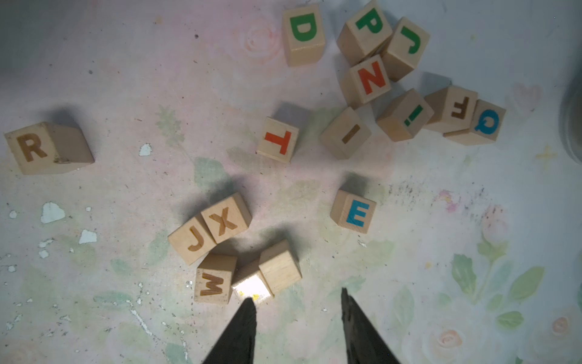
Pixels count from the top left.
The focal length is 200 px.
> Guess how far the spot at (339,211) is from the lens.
19.0 centimeters
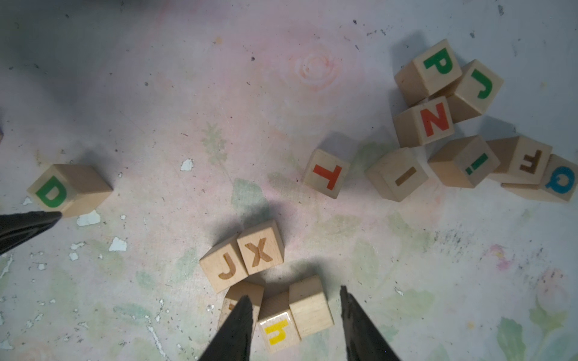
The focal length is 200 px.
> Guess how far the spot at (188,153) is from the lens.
18.4 centimeters
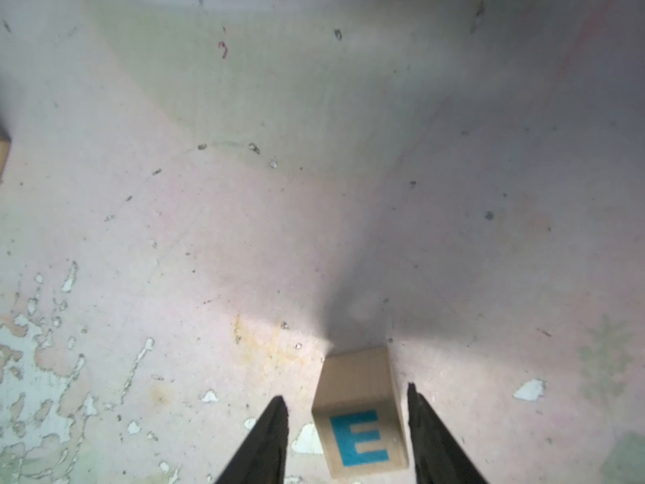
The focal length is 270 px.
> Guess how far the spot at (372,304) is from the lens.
11.1 centimeters
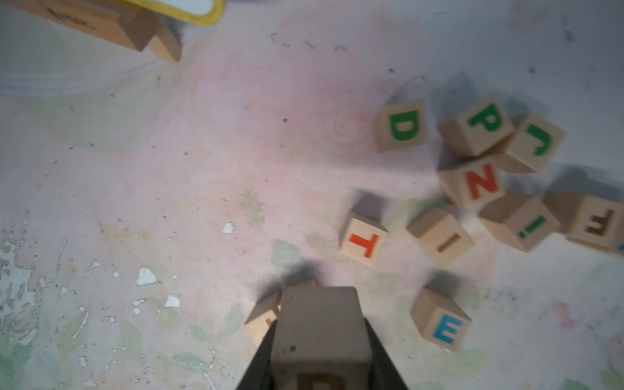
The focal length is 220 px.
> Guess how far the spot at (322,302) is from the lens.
8.4 centimeters
